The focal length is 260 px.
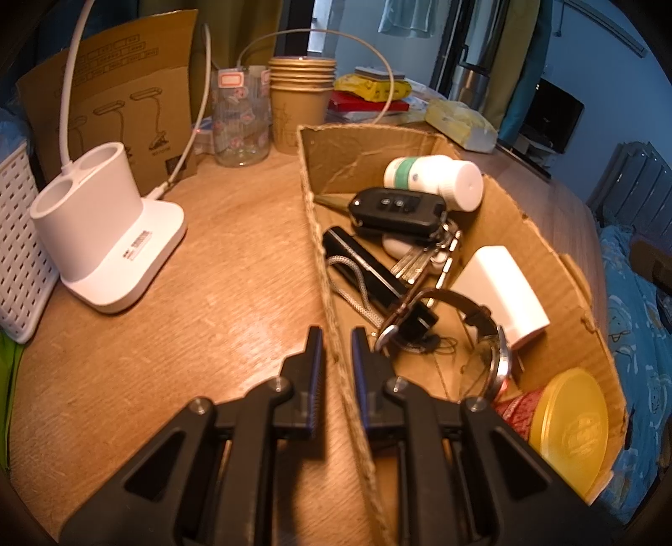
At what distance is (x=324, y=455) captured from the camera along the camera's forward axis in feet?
0.319

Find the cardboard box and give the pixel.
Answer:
[313,210]

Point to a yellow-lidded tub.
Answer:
(571,429)

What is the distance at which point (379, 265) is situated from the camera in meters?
0.149

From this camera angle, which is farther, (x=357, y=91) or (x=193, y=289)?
(x=357, y=91)

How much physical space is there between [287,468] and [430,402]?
75 mm

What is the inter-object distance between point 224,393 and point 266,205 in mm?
149

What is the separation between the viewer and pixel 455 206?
15.0cm

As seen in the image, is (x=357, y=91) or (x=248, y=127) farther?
(x=357, y=91)

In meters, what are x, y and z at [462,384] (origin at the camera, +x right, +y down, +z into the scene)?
(0.070, 0.061, 0.116)

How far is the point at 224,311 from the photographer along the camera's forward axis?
5.45 inches

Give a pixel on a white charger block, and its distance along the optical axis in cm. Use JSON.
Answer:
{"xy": [504, 290], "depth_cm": 11.3}

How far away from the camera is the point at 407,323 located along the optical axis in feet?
0.426

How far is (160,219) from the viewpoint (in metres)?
0.162

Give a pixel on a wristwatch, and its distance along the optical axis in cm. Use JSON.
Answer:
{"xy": [496, 353], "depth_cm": 9.6}

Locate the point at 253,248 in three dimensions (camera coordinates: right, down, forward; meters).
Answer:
(-0.055, -0.016, 0.172)

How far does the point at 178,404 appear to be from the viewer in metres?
0.099

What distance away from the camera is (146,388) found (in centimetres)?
9.9

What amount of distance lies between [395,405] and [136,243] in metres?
0.186

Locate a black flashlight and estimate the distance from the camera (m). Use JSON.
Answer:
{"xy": [361, 260], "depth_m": 0.151}

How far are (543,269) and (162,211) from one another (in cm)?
26.8

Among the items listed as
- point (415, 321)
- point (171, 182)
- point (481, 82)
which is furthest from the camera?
point (481, 82)

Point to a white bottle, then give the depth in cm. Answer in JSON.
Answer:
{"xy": [437, 178], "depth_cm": 15.3}
